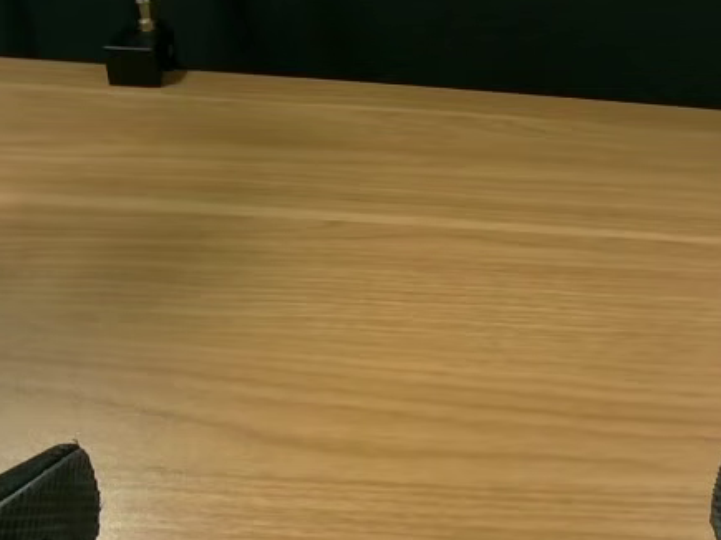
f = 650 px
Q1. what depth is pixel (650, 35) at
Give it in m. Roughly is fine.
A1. 0.63 m

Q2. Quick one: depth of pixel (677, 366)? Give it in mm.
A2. 320 mm

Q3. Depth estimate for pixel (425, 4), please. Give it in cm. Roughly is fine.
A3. 65 cm

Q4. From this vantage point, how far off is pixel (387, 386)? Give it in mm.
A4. 305 mm

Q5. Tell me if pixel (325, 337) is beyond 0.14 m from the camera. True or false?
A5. true

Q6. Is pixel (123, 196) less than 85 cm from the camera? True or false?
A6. true

